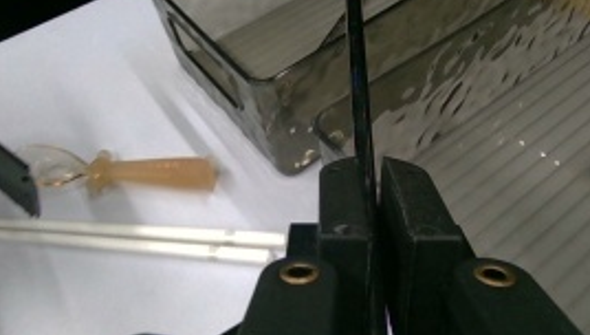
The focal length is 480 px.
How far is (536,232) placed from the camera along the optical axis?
9.16 inches

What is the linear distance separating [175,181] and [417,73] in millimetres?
149

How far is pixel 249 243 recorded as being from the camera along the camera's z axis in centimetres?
25.8

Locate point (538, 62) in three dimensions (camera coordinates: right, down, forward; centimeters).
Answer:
(15.7, -6.8, 29.9)

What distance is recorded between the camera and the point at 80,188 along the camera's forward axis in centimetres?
30.4

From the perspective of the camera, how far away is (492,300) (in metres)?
0.062

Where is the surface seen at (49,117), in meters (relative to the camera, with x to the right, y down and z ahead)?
(-0.175, -0.036, 0.350)

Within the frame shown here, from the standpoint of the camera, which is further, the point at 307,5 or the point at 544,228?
the point at 307,5

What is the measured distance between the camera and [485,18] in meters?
0.232

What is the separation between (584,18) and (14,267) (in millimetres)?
379

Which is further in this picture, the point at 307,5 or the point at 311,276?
the point at 307,5

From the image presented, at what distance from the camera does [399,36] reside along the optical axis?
25.6 centimetres

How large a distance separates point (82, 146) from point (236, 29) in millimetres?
144

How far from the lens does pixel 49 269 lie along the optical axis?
0.271 meters

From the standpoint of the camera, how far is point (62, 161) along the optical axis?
310 millimetres

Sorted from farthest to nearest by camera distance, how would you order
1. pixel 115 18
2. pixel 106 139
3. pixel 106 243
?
1. pixel 115 18
2. pixel 106 139
3. pixel 106 243

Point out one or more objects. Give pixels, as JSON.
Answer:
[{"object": "chopstick", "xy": [357, 84]}]

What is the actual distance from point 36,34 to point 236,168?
0.253m
